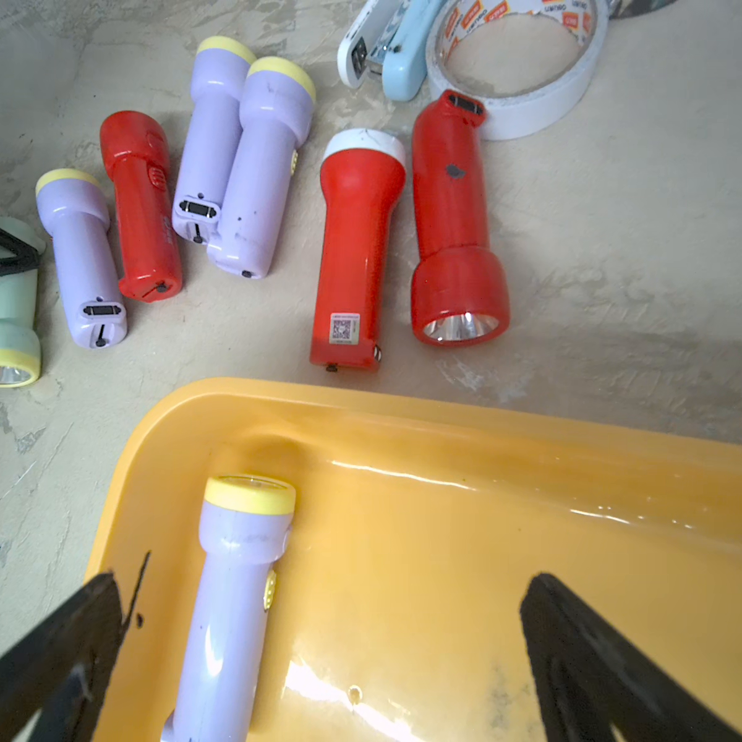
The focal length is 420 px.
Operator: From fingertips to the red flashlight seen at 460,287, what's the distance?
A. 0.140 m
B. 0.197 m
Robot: A. 0.140 m
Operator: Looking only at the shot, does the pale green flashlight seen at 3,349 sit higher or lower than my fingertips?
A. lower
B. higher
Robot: B. higher
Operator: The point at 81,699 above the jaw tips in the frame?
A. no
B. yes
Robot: A. no
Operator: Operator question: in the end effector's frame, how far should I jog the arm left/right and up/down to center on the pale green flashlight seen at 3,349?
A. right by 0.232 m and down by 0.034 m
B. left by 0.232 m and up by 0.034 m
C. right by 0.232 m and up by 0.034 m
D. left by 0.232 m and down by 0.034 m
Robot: D. left by 0.232 m and down by 0.034 m
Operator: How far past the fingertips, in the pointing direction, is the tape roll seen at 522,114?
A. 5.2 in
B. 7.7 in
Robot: B. 7.7 in
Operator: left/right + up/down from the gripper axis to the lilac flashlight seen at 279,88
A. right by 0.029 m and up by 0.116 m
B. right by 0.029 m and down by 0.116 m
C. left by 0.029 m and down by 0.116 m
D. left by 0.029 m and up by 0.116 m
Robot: D. left by 0.029 m and up by 0.116 m
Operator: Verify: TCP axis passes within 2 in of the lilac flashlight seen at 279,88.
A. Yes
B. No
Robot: B. No
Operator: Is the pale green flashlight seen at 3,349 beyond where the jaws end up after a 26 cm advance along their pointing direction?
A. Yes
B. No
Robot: B. No
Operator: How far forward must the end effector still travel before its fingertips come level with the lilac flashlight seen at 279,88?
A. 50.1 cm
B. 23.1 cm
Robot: B. 23.1 cm
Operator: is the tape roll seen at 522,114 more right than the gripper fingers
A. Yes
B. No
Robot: A. Yes
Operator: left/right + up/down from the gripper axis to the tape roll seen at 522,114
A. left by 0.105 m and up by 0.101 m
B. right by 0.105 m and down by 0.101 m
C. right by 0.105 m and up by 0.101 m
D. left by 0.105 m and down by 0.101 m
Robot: C. right by 0.105 m and up by 0.101 m
